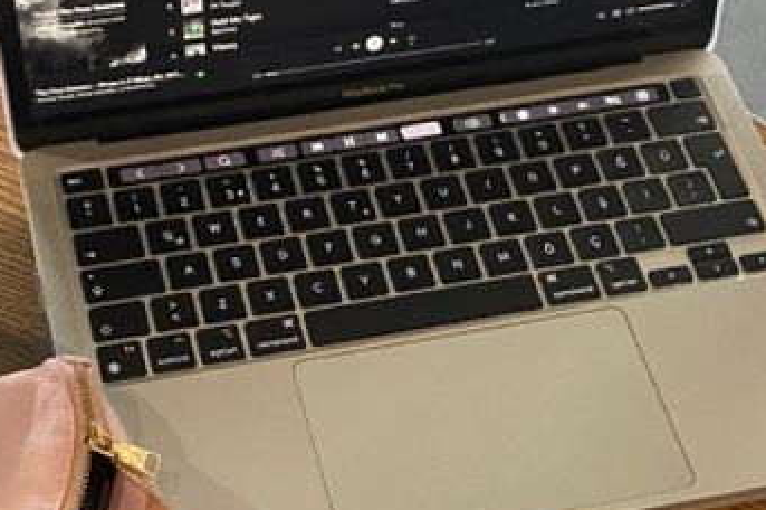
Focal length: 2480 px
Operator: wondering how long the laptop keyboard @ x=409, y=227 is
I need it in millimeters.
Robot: It comes to about 251 millimeters.
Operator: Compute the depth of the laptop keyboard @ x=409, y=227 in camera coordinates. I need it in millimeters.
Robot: I'd estimate 928 millimeters.
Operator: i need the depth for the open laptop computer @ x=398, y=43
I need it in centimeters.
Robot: It's about 94.6 centimeters away.
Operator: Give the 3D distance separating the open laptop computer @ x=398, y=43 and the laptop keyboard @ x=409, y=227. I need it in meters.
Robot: Looks like 0.074 meters.
